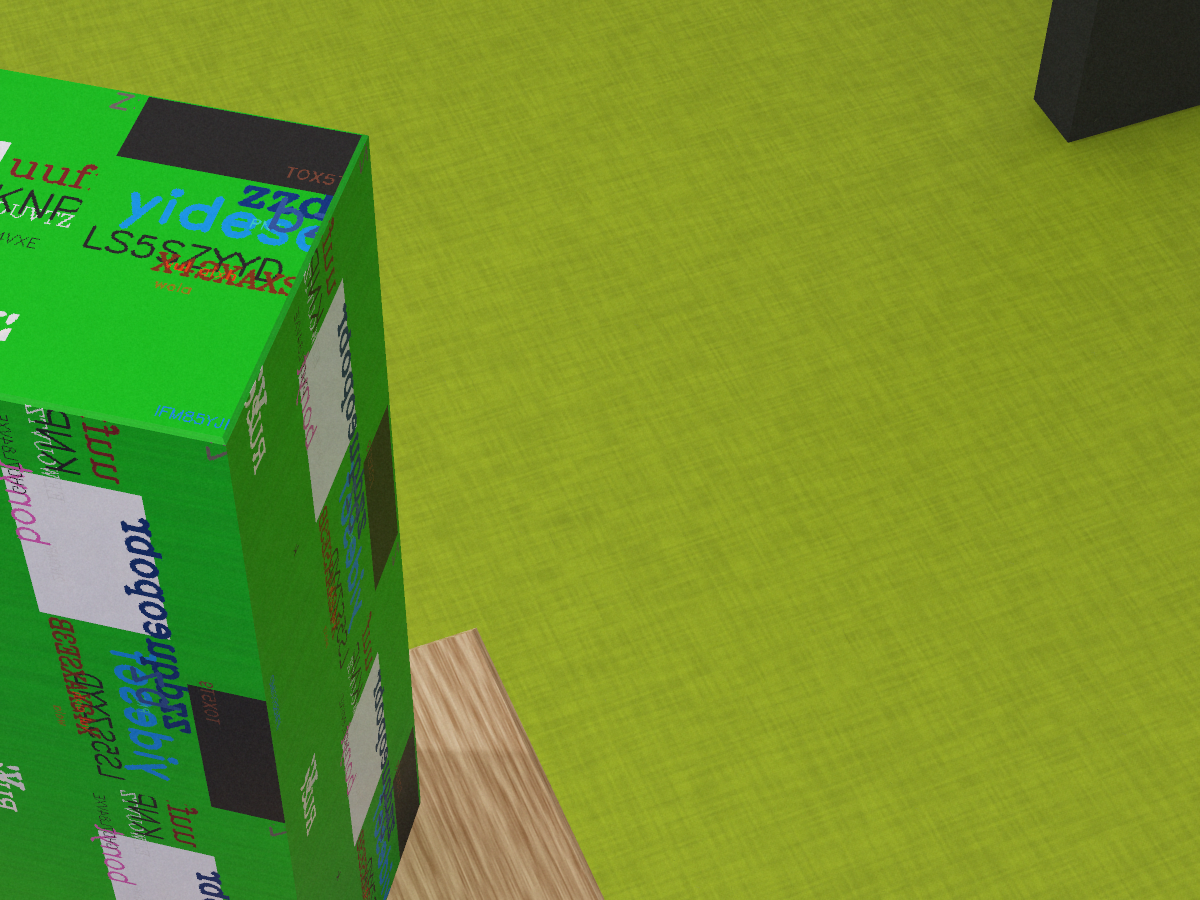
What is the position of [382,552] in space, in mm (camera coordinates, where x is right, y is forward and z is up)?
(-43, 486, -20)

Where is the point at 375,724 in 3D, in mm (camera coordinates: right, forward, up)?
(-47, 510, -57)

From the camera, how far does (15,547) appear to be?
1.328 ft

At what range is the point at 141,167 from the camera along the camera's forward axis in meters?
0.41

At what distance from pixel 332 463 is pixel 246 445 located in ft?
0.18

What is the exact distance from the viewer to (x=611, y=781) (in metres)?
1.58

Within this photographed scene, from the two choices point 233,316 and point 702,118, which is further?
point 702,118

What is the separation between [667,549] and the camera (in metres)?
1.70

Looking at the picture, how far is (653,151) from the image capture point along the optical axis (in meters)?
1.97

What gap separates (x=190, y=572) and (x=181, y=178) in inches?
2.58

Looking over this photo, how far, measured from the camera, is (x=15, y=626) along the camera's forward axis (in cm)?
42.3

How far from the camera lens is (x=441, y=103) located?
200.2cm

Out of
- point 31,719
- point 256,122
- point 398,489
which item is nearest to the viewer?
point 256,122

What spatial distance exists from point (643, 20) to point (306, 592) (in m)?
1.69

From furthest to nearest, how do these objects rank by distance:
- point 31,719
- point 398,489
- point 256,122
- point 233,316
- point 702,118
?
point 702,118
point 398,489
point 31,719
point 256,122
point 233,316

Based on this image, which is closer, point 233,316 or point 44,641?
point 233,316

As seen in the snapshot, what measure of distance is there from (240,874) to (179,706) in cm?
5.4

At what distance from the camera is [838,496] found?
173.7 cm

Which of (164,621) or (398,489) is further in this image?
(398,489)

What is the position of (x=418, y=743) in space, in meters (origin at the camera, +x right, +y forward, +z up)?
(-0.043, 0.585, -0.070)

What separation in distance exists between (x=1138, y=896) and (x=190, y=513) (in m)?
1.24

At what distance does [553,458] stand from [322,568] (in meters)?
1.31

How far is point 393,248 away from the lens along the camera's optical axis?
1893 mm
